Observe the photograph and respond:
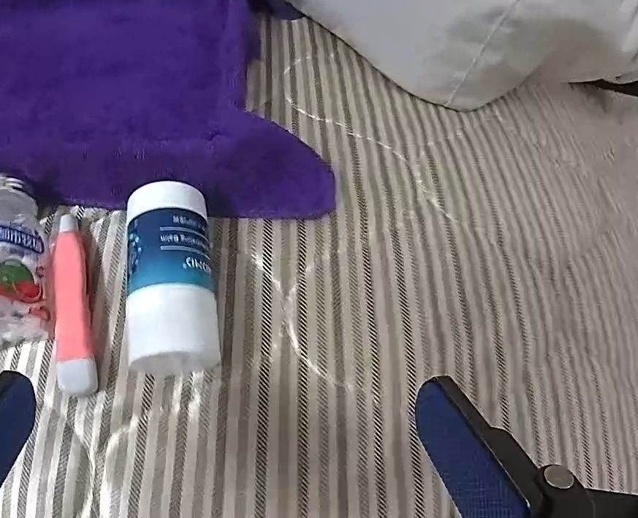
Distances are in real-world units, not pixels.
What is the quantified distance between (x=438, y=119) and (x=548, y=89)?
138 millimetres

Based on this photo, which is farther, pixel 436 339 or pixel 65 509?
pixel 436 339

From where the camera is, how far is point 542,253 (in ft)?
0.771

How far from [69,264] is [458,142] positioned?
23.0 centimetres

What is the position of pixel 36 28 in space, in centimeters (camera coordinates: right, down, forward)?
(-21.1, -18.3, 26.5)

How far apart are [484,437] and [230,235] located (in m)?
0.152

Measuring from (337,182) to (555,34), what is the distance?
15.6 centimetres

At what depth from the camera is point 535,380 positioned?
0.198 meters

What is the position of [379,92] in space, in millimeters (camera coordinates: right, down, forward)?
(43, -107, 277)

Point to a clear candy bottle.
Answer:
(8, 262)

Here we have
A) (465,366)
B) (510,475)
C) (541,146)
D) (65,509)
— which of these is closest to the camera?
(510,475)

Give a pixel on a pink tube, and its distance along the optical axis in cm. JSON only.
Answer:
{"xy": [74, 305], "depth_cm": 16.6}

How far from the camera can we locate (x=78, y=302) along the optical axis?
0.550ft

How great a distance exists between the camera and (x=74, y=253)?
0.179 m

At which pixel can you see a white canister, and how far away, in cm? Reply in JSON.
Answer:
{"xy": [170, 277], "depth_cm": 15.9}

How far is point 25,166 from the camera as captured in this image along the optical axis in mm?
176

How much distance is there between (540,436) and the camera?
184mm

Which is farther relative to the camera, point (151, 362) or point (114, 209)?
point (114, 209)

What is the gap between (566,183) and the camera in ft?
0.881

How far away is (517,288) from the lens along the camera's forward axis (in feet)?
0.726
